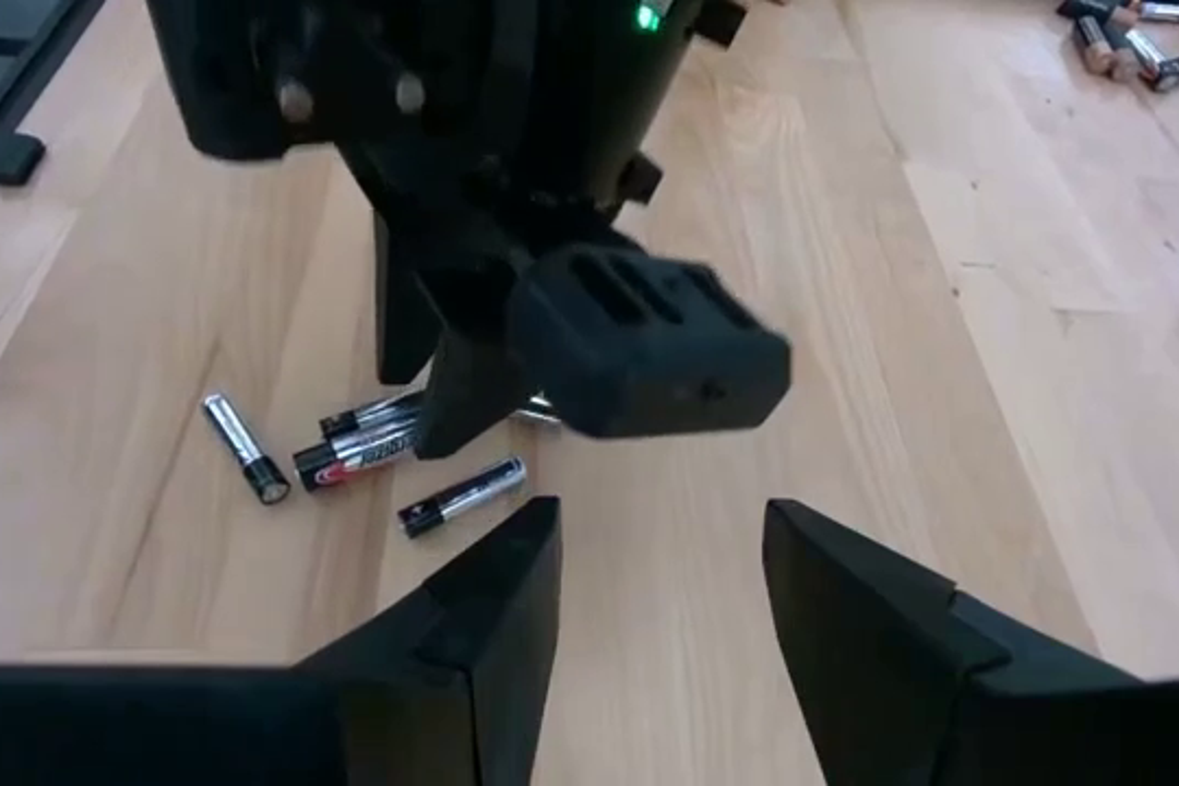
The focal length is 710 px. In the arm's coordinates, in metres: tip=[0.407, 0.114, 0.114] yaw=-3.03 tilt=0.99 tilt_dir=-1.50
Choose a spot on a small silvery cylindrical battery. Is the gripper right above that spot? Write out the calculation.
Small silvery cylindrical battery: pixel (263, 477)
Going straight down, the gripper lands at: (610, 699)
Gap right in the image ≈ -0.111 m
Gap up in the image ≈ 0.061 m
Image right, in the arm's axes = (cos(yaw), sin(yaw)) = (cos(-3.03), sin(-3.03)) = (-0.994, -0.111)
Image up, in the arm's axes = (-sin(yaw), cos(yaw)) = (0.111, -0.994)
Move = gap right * image right + gap up * image up = -0.111 * (-0.994, -0.111) + 0.061 * (0.111, -0.994) = (0.117, -0.048) m
New position = tip + move = (0.407, 0.114) + (0.117, -0.048) = (0.524, 0.066) m
Length of the move = sqrt(0.117^2 + (-0.048)^2) = 0.126 m
Lined up (within 0.02 m)? 0.126 >= 0.02, so no
